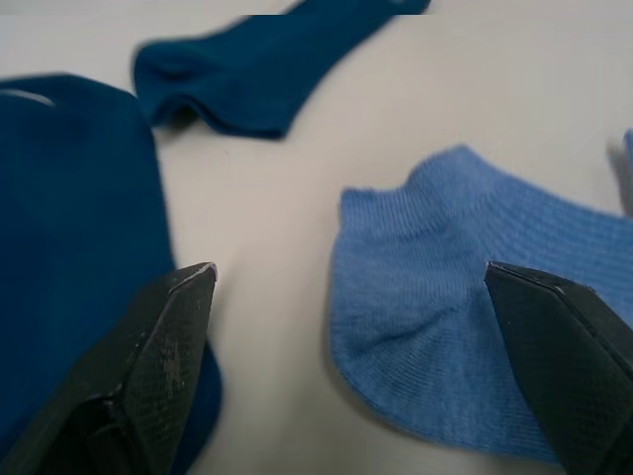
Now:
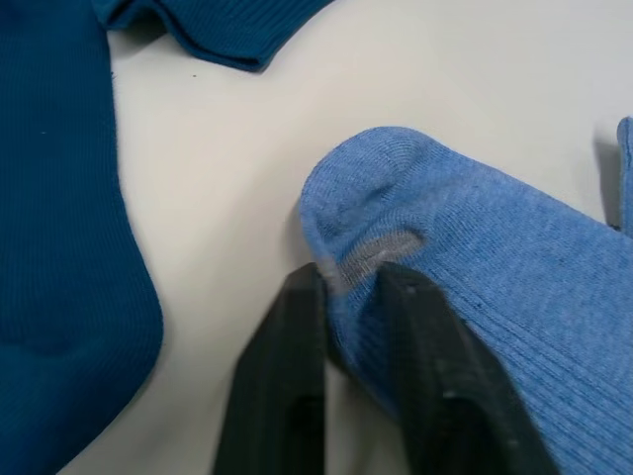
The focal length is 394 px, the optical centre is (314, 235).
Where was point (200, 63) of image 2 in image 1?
[230, 140]
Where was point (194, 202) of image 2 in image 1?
[236, 264]
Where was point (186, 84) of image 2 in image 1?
[220, 160]
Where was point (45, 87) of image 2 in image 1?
[107, 183]
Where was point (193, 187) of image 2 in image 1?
[234, 250]
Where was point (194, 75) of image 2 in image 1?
[226, 151]
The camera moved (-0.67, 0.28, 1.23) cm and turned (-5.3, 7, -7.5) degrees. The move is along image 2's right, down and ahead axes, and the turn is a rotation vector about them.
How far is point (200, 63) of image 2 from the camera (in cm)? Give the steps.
Same point in image 1: (230, 140)
Lens distortion: small
With the camera's turn undone = (230, 140) rotated by (5.3, -7, 7.5) degrees = (192, 82)
Shift in y = 82 - 63 = 19 px
Pixels from centre = 82 - 235 = -153 px
Depth = (focal length * move down - pixels from centre * move ahead) / shift = (394 * 0.28 - (-153) * 1.23) / 19 = (110.32 - (-188.19)) / 19 = 298.51 / 19 = 15.7 cm
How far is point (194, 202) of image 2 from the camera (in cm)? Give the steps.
Same point in image 1: (236, 264)
Lens distortion: small
With the camera's turn undone = (236, 264) rotated by (5.3, -7, 7.5) degrees = (184, 214)
Shift in y = 214 - 202 = 12 px
Pixels from centre = 214 - 235 = -21 px
Depth = (focal length * move down - pixels from centre * move ahead) / shift = (394 * 0.28 - (-21) * 1.23) / 12 = (110.32 - (-25.83)) / 12 = 136.15 / 12 = 11.3 cm
